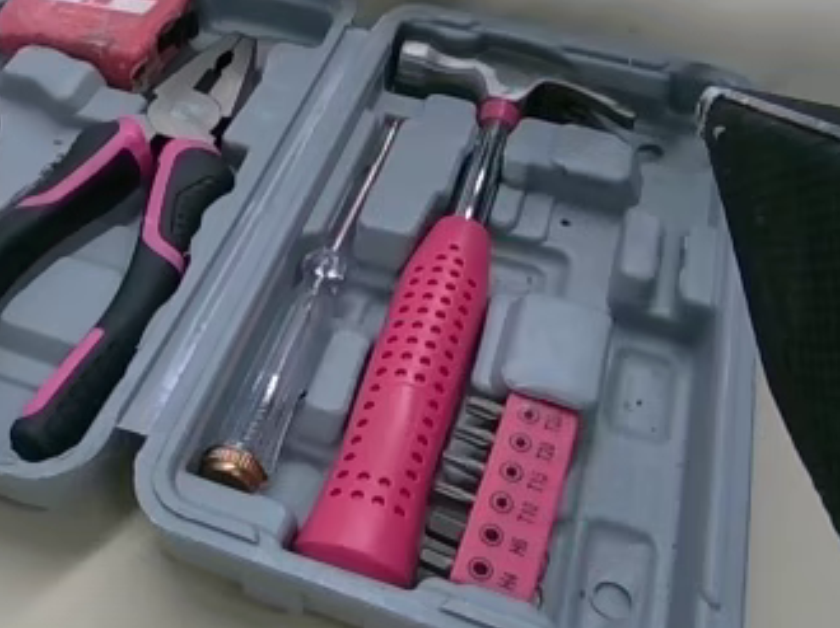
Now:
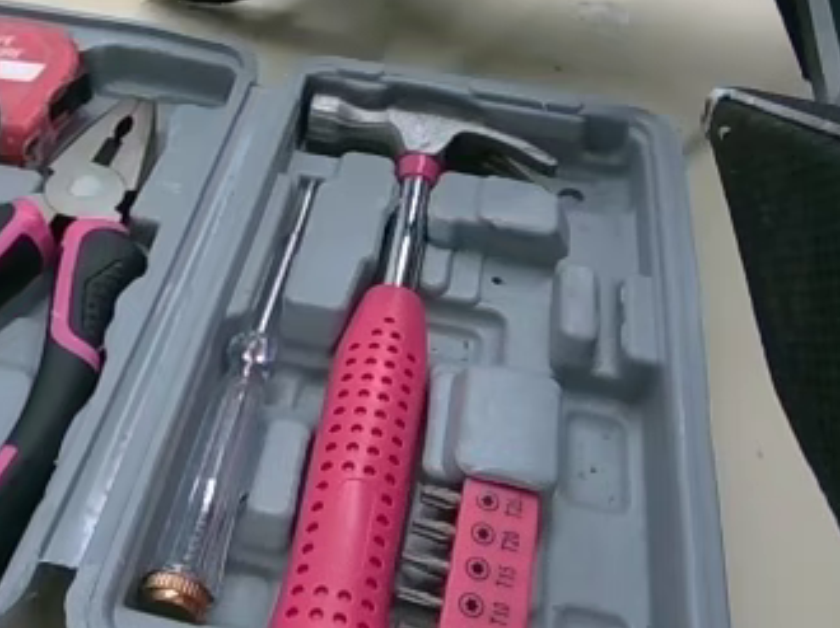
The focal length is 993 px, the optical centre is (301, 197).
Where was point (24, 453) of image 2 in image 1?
[109, 337]
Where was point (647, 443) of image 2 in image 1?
[695, 383]
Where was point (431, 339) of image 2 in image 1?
[495, 270]
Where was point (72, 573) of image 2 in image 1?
[142, 439]
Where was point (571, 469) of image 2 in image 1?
[617, 399]
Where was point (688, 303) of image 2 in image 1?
hidden
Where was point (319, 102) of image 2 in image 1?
[409, 47]
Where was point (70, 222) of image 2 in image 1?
[167, 141]
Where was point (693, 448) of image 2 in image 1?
[737, 389]
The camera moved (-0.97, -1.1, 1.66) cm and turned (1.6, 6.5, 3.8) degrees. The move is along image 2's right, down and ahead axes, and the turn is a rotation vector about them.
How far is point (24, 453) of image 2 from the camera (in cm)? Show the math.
Same point in image 1: (109, 337)
Lens distortion: small
Without the rotation = (109, 337) rotated by (-1.6, -6.5, -3.8) degrees = (-1, 387)
Disparity in y = 387 - 453 = -66 px
Pixels from centre = 387 - 197 = 190 px
Depth = (focal length × move down - pixels from centre × move ahead) / disparity = (993 × (-1.1) - 190 × 1.66) / (-66) = (-1092.3 - 315.4) / (-66) = -1407.7 / (-66) = 21.3 cm
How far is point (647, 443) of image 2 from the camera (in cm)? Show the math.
Same point in image 1: (695, 383)
Lens distortion: small
Without the rotation = (695, 383) rotated by (-1.6, -6.5, -3.8) degrees = (583, 382)
Disparity in x = 583 - 647 = -64 px
Pixels from centre = 583 - 301 = 282 px
Depth = (focal length × move right - pixels from centre × move ahead) / disparity = (993 × (-0.97) - 282 × 1.66) / (-64) = (-963.21 - 468.12) / (-64) = -1431.33 / (-64) = 22.4 cm
